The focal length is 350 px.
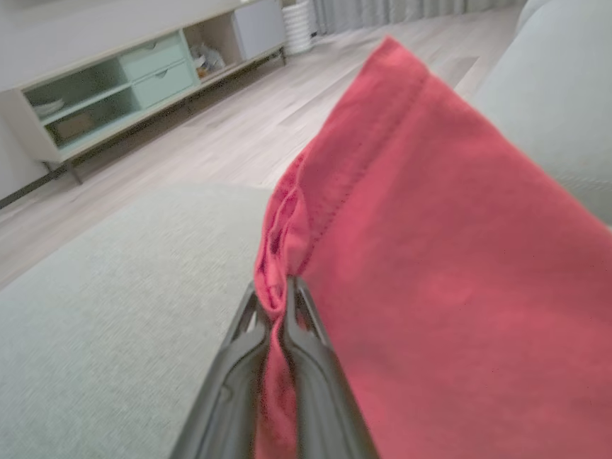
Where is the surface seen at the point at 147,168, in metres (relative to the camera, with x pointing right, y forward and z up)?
(-0.779, 1.682, 0.303)

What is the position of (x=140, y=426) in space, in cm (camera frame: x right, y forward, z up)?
(-10.0, 19.3, -12.0)

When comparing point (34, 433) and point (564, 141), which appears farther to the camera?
point (564, 141)

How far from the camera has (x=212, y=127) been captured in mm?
1973

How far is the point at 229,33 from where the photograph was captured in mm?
2391

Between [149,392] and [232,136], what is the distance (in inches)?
66.60

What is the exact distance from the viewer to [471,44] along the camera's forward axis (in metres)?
2.14

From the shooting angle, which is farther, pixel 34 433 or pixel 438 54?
pixel 438 54

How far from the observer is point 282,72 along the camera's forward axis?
2.66m

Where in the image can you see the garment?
(456,274)

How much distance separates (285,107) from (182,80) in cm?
67.9

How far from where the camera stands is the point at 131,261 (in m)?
0.35

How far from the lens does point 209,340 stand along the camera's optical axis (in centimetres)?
23.6

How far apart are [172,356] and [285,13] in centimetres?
316.6

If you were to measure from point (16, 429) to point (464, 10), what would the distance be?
11.929ft

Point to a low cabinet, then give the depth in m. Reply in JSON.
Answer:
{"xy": [130, 90], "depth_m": 1.859}

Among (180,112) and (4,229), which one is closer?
(4,229)

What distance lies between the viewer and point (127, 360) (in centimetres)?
23.7

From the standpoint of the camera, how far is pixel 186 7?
238.3 centimetres
